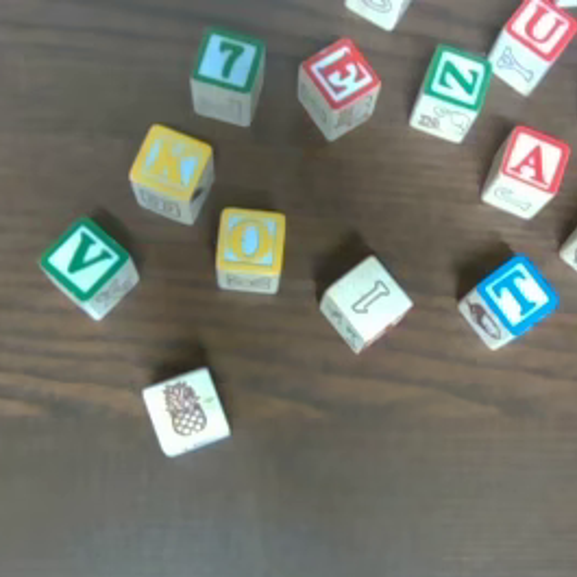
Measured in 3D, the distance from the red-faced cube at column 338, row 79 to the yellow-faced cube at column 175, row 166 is 91 mm.
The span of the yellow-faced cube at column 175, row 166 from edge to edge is 35 mm.
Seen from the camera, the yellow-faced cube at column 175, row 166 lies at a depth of 327 mm.
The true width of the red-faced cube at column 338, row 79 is 38 mm.
